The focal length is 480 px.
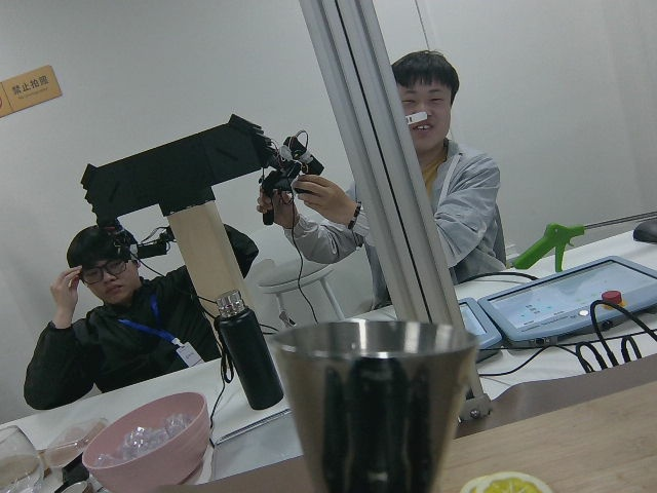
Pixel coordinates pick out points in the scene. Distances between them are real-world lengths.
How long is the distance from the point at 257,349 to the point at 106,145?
1855mm

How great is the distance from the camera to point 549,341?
0.78 m

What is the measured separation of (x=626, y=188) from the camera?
2368 millimetres

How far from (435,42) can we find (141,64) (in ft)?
4.57

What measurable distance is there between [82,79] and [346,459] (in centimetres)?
254.3

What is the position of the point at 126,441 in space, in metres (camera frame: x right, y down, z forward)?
(-0.334, 0.317, 0.787)

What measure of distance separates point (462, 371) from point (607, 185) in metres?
2.54

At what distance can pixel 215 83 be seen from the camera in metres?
2.28

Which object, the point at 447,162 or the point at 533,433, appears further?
the point at 447,162

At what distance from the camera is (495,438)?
0.44 meters

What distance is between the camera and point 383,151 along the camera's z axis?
17.40 inches

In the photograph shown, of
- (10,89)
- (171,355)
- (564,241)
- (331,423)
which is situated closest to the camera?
(331,423)

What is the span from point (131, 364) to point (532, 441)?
1.24 metres

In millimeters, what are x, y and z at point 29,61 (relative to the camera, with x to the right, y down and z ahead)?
(-1413, -887, 2237)

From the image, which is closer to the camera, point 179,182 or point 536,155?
point 179,182

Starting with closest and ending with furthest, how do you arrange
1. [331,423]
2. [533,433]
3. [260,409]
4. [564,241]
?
[331,423]
[533,433]
[260,409]
[564,241]

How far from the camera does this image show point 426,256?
0.46 m

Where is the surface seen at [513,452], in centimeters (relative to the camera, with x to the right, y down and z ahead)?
(15.9, 17.5, 41.1)

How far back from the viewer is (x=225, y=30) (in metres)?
2.24

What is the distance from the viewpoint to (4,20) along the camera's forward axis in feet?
7.23

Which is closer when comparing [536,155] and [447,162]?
[447,162]

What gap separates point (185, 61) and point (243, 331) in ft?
5.96

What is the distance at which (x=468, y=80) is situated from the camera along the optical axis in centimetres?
227.3
